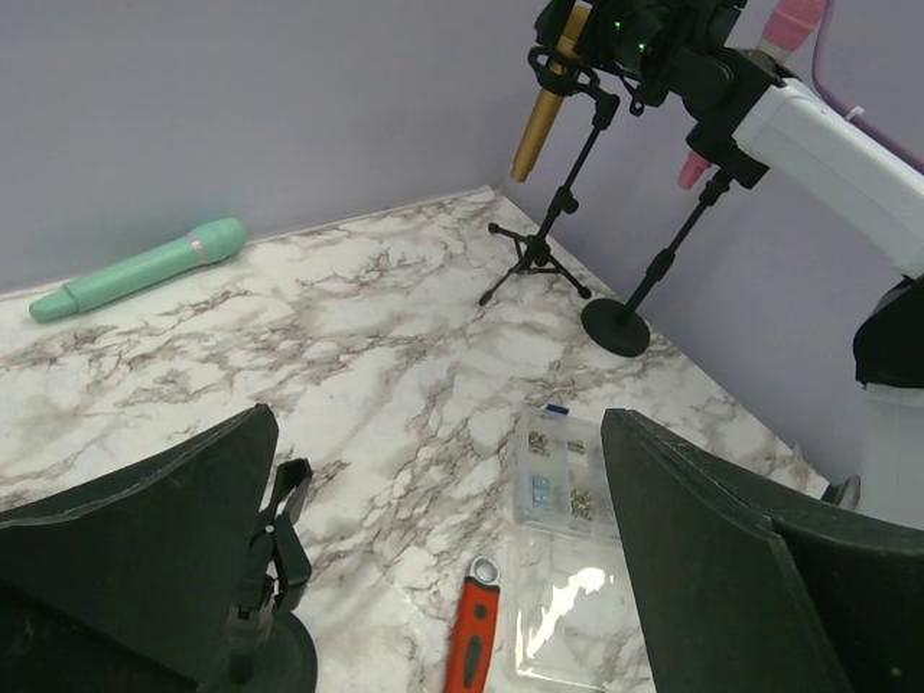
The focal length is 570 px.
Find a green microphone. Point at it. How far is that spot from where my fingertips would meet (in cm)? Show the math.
Where the fingertips would meet: pixel (441, 424), depth ≈ 14.9 cm
Green microphone: pixel (220, 238), depth ≈ 65.7 cm
Forward = object depth - fingertip depth = 65.7 - 14.9 = 50.8 cm
Right of the fingertips ≈ -28.1 cm
Down from the fingertips ≈ -15.2 cm
Total distance = sqrt(forward^2 + right^2 + down^2) = sqrt(50.8^2 + (-28.1)^2 + (-15.2)^2) = 60.0 cm
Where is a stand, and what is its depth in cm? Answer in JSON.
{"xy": [534, 251], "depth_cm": 82.9}
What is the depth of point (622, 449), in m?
0.131
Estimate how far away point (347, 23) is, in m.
0.613
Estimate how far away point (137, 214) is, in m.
0.602
